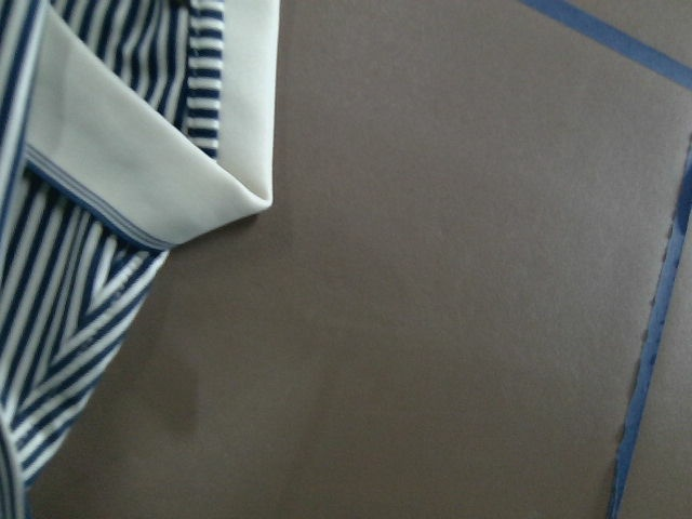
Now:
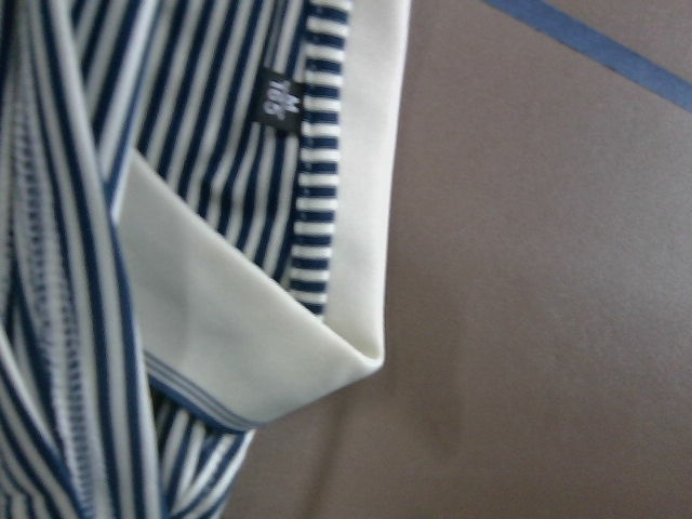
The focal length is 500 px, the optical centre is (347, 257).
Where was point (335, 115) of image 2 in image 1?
out of view
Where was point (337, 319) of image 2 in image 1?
[228, 162]
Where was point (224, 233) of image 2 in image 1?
[133, 88]
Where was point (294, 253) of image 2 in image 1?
[189, 104]
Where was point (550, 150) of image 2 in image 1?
[428, 43]
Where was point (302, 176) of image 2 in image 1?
[192, 40]
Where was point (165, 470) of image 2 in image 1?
[81, 273]
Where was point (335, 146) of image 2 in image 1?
[220, 17]
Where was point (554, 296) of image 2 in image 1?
[439, 170]
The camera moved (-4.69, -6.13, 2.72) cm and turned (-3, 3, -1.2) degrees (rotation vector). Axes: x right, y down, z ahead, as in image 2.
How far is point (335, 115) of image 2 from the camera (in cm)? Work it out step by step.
Match in image 1: out of view, so can't triangulate
Depth by eye ≈ 13.7 cm
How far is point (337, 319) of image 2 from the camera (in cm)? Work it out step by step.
Match in image 1: (228, 162)
Lens distortion: small
With the camera's turn undone = (228, 162) rotated by (3, -3, 1.2) degrees = (201, 130)
Disparity in y = 130 − 319 = -189 px
Pixels from centre = 130 − 257 = -127 px
Depth = (focal length × move down − pixels from centre × move ahead) ÷ disparity = (500 × (-6.13) − (-127) × 2.72) ÷ (-189) = (-3065 − (-345.44)) ÷ (-189) = -2719.56 ÷ (-189) = 14.4 cm
